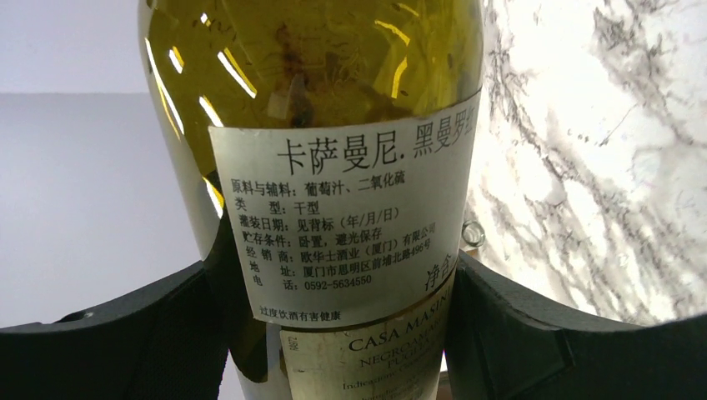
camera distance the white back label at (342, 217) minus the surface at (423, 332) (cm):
-3
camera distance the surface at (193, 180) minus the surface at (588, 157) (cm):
-25
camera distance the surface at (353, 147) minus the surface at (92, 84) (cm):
-66
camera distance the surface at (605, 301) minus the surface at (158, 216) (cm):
-35
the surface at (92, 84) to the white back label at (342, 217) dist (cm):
88
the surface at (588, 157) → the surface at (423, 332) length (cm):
30
